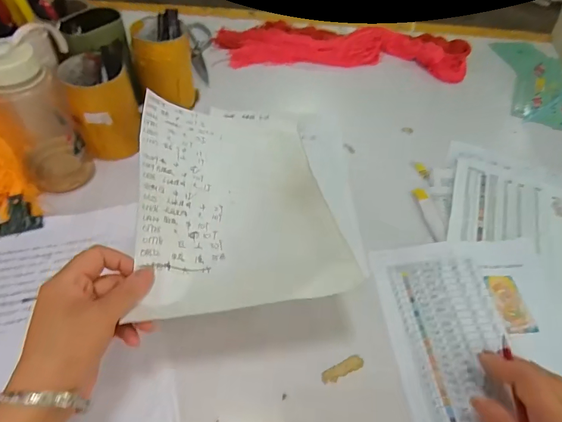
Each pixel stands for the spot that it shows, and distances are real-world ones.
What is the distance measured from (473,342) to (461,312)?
0.110 feet

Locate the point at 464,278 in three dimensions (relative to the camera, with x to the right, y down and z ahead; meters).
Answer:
(0.212, 0.078, 0.441)

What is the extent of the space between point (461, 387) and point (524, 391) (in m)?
0.067

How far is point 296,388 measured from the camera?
369 mm

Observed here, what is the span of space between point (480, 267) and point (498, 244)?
0.185 ft

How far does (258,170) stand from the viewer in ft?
1.542

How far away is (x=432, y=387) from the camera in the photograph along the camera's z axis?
0.376 metres

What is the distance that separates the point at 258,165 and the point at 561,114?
22.12 inches

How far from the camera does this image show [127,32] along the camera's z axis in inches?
21.69

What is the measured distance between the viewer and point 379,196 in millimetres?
534

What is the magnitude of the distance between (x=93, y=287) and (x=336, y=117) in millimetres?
466

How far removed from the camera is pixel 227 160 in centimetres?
47.1

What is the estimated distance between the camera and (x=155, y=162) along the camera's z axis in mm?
422

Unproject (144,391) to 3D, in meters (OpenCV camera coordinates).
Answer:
(-0.126, 0.167, 0.352)

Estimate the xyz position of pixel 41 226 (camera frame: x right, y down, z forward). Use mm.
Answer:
(-288, 19, 458)

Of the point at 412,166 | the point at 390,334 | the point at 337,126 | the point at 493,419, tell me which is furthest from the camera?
the point at 337,126

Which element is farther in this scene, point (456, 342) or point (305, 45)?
point (305, 45)

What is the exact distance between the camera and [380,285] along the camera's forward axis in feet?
1.454

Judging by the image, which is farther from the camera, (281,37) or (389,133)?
(281,37)

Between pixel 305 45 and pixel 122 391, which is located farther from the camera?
pixel 305 45

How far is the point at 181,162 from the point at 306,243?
177 millimetres

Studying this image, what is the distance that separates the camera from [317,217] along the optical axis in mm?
417

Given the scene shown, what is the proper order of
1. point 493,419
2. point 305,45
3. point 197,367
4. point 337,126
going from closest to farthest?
1. point 493,419
2. point 197,367
3. point 337,126
4. point 305,45
